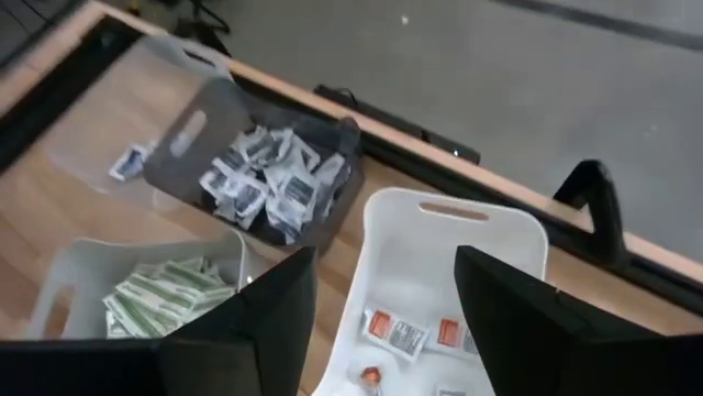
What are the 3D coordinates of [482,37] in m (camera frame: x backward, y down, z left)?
(-1.436, -0.656, -0.507)

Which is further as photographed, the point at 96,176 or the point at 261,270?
the point at 96,176

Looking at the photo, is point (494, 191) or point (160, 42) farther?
point (160, 42)

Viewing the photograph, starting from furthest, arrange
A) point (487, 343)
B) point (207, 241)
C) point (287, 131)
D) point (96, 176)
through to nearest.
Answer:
1. point (96, 176)
2. point (287, 131)
3. point (207, 241)
4. point (487, 343)

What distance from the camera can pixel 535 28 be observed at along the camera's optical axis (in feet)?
4.594

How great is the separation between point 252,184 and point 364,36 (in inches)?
53.88

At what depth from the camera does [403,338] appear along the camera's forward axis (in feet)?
1.019

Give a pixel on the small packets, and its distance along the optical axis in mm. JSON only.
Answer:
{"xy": [267, 175], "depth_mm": 397}

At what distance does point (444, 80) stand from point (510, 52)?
0.281m

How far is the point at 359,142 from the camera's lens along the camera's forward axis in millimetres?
328

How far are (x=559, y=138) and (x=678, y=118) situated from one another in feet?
1.199

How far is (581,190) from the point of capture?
12.38 inches

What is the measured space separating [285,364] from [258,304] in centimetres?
1.6

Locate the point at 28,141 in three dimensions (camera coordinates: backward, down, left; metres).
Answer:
(-0.530, -0.087, 0.501)

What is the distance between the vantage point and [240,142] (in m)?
0.431

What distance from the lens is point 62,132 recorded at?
52.8 centimetres

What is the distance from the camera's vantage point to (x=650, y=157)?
1096mm

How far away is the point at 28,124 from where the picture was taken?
0.535m
